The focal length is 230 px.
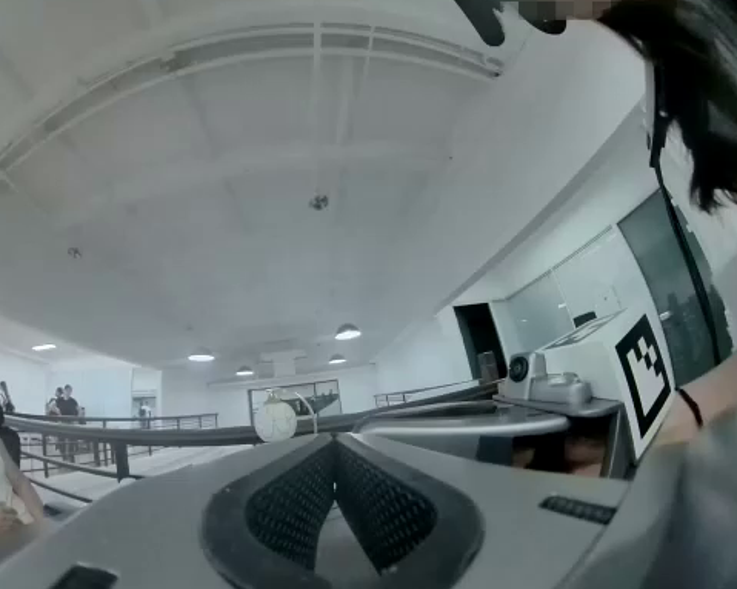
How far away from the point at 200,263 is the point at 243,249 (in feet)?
2.693

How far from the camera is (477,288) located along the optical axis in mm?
4109

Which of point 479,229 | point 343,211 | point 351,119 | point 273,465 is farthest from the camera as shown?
point 343,211

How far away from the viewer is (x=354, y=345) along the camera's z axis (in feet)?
20.707

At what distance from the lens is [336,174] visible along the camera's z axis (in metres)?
2.787

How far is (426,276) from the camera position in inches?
149.60

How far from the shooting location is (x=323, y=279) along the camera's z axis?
4.392 metres

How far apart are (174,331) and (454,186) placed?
615.9 centimetres

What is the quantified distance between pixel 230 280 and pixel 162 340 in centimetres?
254.9

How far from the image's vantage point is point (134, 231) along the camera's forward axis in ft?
7.574

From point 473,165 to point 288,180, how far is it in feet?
7.300

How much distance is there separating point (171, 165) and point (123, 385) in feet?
16.549

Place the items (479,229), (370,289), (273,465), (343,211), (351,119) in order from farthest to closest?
(370,289)
(343,211)
(479,229)
(351,119)
(273,465)

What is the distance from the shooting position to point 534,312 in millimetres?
3937

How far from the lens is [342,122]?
226.2 centimetres

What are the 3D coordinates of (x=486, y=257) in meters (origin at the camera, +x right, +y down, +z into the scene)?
(1.378, -0.444, 2.616)

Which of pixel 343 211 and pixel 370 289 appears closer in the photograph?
pixel 343 211

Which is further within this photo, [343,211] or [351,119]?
[343,211]

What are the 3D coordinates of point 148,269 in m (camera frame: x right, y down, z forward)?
(-3.661, -0.530, 2.913)

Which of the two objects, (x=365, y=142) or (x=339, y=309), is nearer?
(x=365, y=142)

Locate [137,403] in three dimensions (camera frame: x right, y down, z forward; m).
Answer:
(-5.285, 2.422, 3.421)

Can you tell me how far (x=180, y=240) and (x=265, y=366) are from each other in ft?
14.433

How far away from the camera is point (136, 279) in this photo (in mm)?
2927
